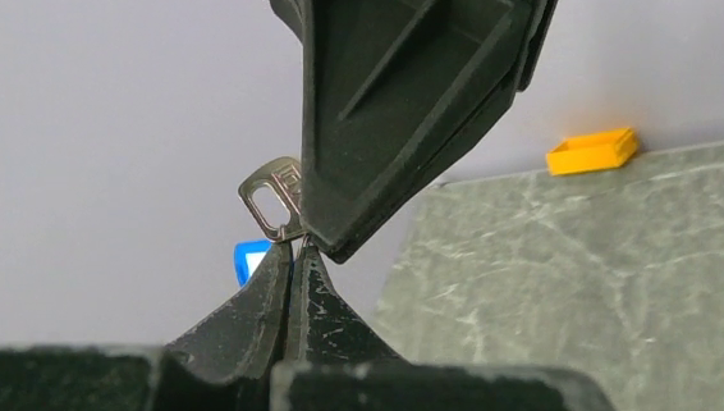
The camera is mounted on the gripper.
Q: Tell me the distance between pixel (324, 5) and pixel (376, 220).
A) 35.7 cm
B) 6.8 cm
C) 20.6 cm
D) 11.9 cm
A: B) 6.8 cm
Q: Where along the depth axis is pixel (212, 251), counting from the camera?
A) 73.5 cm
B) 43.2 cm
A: A) 73.5 cm
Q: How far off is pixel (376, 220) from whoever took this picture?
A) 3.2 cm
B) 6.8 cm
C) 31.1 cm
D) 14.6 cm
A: D) 14.6 cm
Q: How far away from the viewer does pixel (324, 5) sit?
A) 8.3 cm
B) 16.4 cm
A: B) 16.4 cm
